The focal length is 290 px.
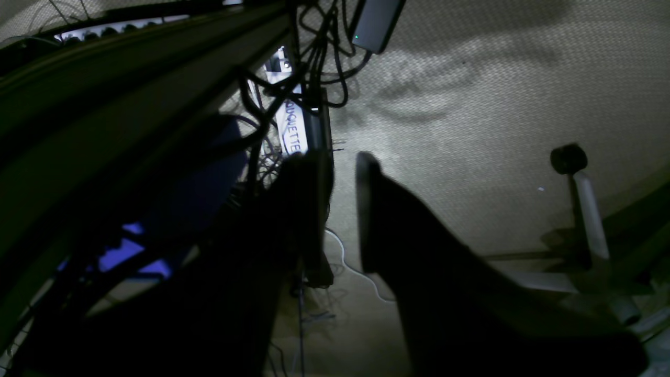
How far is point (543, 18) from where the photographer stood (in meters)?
0.496

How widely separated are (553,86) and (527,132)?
9.5 cm

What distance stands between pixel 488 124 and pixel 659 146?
374 millimetres

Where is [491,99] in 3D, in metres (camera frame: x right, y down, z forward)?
(0.314, -0.179, 0.571)

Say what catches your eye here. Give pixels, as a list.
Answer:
- chair castor (568, 158)

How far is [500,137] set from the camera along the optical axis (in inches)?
24.03

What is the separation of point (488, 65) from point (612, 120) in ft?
0.956

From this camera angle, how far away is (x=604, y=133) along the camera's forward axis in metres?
0.592

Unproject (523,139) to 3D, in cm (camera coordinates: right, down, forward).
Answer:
(40.3, -10.7, 61.0)

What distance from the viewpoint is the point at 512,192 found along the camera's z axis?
0.681 metres

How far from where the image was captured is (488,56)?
0.533m

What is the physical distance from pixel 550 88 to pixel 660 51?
18.2 cm

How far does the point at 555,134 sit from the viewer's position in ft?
1.968

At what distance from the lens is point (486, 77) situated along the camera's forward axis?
551mm

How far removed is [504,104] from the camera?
0.575m
